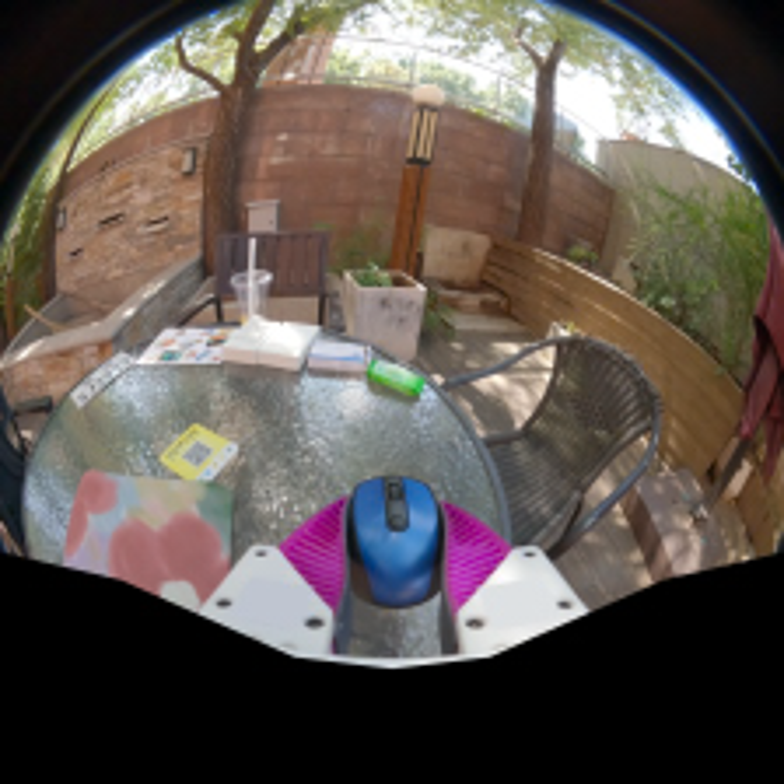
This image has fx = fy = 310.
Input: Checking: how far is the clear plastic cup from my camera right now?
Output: About 0.545 m.
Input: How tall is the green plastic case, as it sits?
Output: It stands 0.021 m high.
